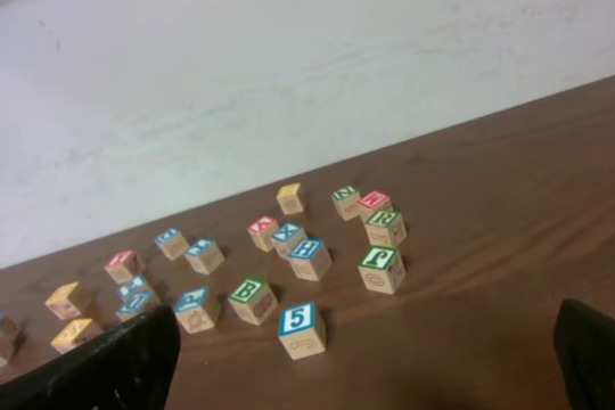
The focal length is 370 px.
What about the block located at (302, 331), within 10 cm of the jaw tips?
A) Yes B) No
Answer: B)
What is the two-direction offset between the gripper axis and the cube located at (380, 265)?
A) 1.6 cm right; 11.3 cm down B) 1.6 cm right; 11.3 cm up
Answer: A)
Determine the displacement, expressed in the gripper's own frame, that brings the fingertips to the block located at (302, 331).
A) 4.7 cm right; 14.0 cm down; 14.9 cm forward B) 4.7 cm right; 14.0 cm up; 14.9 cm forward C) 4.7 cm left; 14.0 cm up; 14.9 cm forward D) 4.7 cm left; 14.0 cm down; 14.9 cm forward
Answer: D)
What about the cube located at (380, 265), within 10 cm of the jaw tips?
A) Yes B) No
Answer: B)
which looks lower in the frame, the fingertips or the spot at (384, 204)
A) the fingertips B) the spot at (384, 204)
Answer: A)
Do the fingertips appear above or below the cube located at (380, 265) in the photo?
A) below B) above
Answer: A)
